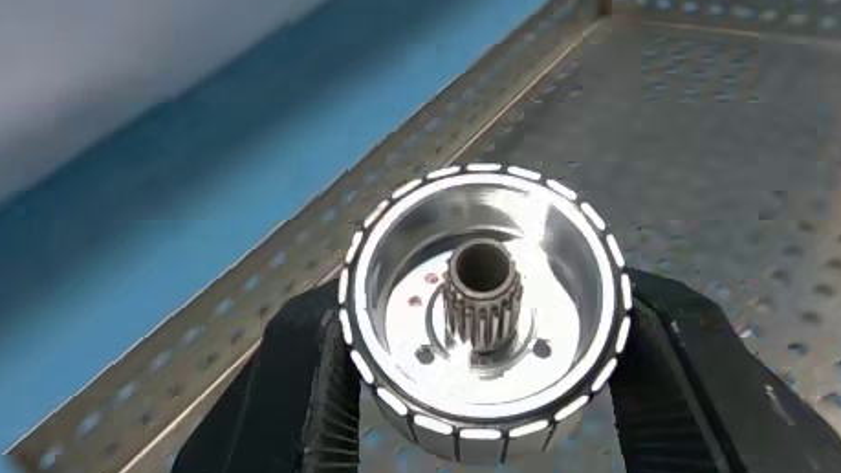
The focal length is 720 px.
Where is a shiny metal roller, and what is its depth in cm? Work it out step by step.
Location: (484, 332)
Edges: (412, 182), (564, 433)
Span in the image = sqrt((564 - 412)^2 + (433 - 182)^2) = 293 px
Actual span: about 3.6 cm
Distance from the camera = focal length * actual span / span in the image = 720 * 3.6 / 293 = 8.8 cm
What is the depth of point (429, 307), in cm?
9.2
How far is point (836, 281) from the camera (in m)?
0.286
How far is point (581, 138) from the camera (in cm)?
39.0
